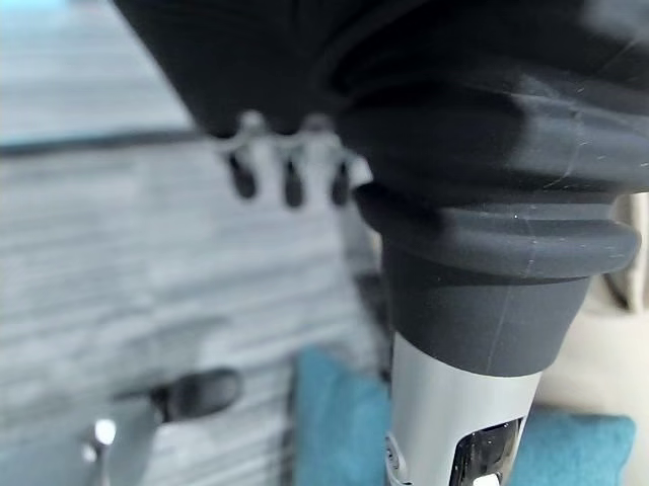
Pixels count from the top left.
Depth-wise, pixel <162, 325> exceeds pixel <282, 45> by 45.7 centimeters.
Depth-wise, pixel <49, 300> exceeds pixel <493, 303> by 42.0 centimeters.
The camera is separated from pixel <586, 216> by 6.9 centimeters.
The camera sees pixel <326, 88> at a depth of 7.9 centimeters.
